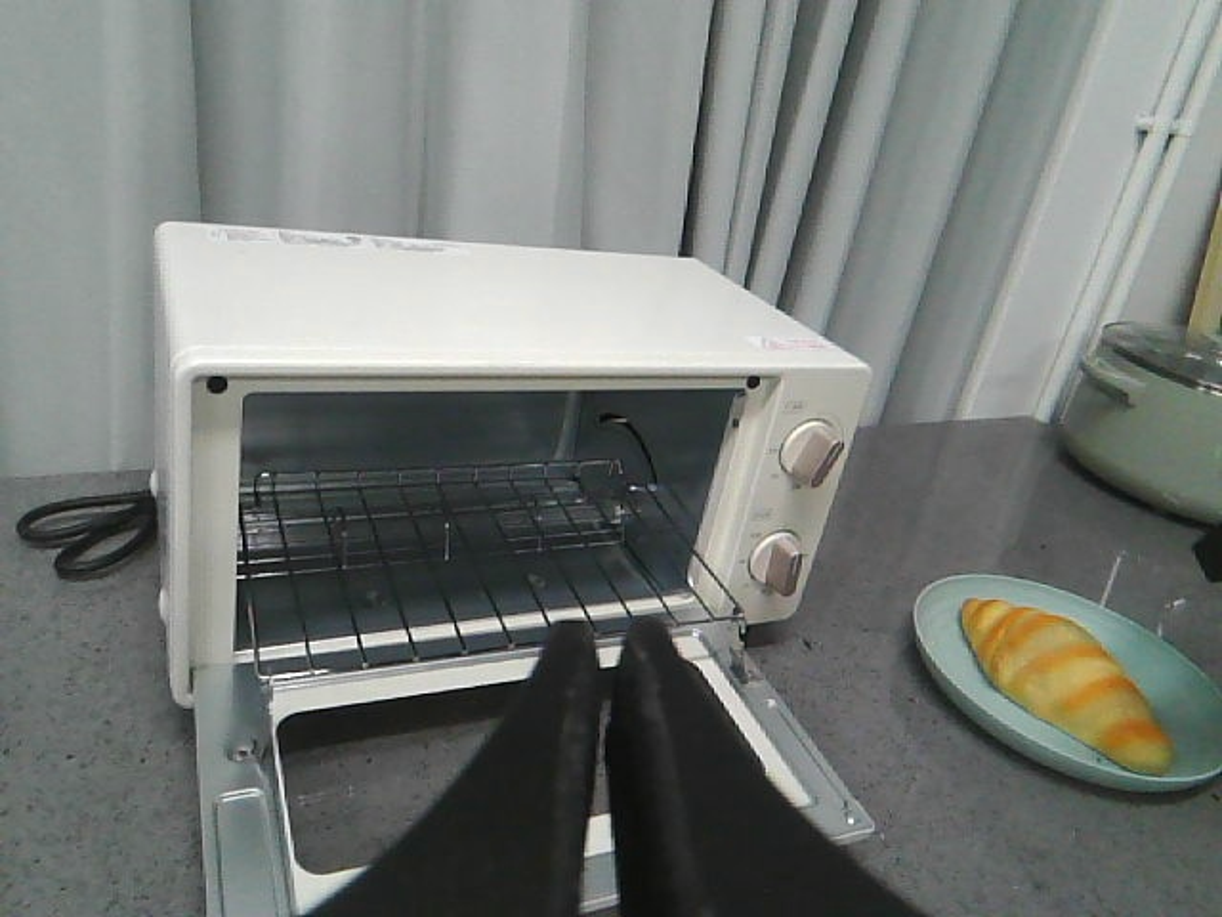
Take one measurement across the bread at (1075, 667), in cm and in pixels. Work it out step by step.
True size ≈ 5.9 cm
Opposite edges: (1046, 719), (1093, 638)
Size in pixels = √((1093 - 1046)² + (719 - 638)²) = 94 px
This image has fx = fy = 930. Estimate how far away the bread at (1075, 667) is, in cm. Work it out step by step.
Depth = focal length × true size / size in pixels = 930 × 5.9 / 94 = 58.4 cm
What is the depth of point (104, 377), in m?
0.63
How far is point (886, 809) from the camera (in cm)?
48.9
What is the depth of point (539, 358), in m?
0.44
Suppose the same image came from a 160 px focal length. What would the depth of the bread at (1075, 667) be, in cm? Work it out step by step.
Depth = focal length × true size / size in pixels = 160 × 5.9 / 94 = 10.0 cm
